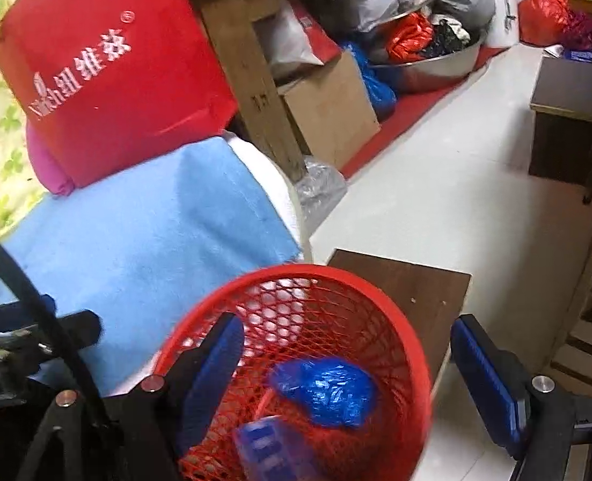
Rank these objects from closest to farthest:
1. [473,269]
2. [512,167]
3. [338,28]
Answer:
[473,269]
[512,167]
[338,28]

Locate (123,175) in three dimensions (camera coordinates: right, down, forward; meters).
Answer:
(-0.266, -0.093, 0.446)

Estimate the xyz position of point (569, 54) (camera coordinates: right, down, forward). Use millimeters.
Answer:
(1168, -824, 893)

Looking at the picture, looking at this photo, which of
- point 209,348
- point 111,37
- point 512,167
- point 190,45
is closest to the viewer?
point 209,348

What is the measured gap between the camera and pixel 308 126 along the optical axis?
83.6 centimetres

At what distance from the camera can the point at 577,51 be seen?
86.7cm

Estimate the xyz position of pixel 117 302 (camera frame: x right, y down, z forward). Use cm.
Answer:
(-17.7, 6.1, 28.7)

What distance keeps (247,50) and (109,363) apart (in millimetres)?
604

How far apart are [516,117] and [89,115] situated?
3.653 ft

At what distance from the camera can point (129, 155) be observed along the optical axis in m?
0.43

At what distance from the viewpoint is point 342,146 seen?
946 mm

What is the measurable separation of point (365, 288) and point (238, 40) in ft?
1.87

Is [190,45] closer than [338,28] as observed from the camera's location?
Yes

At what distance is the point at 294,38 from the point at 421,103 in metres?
0.59

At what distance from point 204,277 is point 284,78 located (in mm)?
645

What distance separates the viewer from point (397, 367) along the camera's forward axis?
23.0 cm

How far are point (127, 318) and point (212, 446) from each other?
0.15 meters

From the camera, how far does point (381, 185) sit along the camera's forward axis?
860 millimetres

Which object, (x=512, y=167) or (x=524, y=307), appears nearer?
(x=524, y=307)

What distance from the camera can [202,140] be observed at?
1.332 feet

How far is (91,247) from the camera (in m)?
0.34

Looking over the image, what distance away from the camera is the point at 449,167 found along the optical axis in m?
0.80

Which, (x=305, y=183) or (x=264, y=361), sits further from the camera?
(x=305, y=183)
